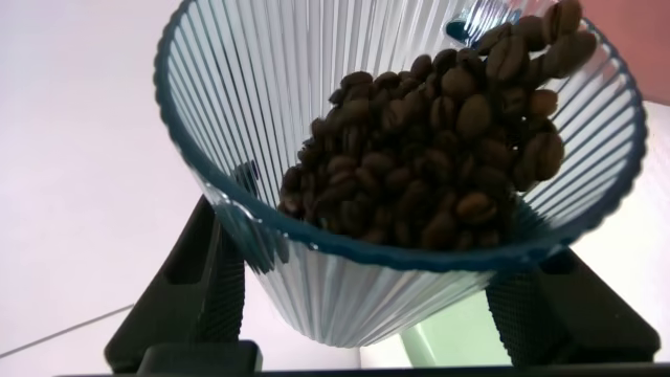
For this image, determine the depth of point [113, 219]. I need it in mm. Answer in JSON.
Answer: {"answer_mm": 369}
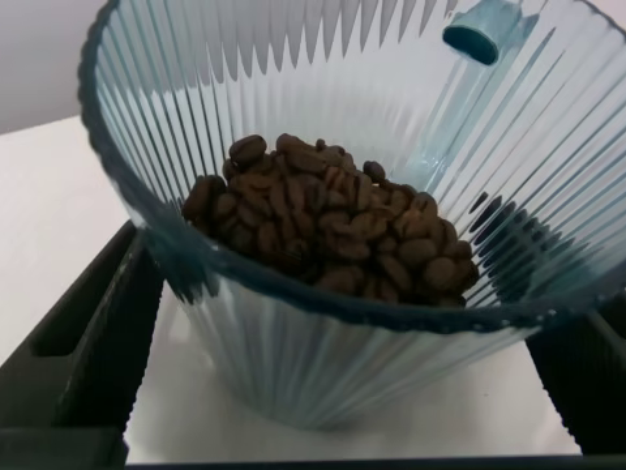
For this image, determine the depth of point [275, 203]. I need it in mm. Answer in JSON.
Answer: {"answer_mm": 103}
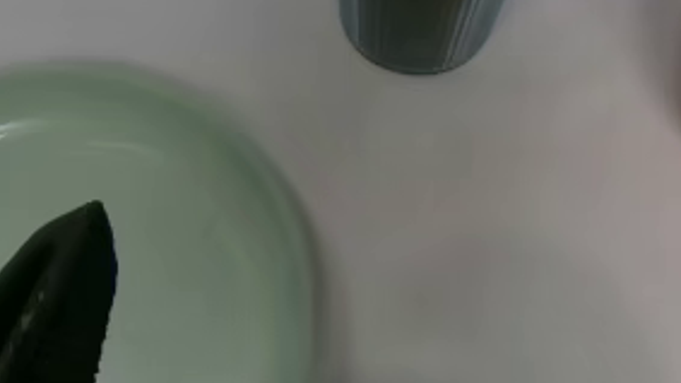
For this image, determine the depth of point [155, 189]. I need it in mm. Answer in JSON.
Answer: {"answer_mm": 320}
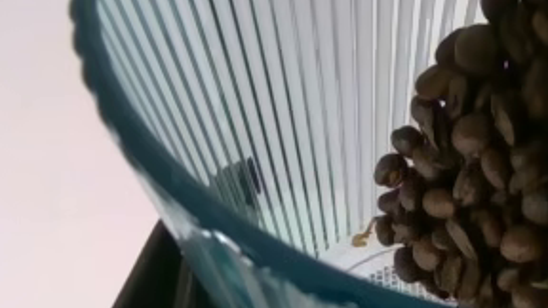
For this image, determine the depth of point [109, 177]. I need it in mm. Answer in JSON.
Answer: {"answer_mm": 408}
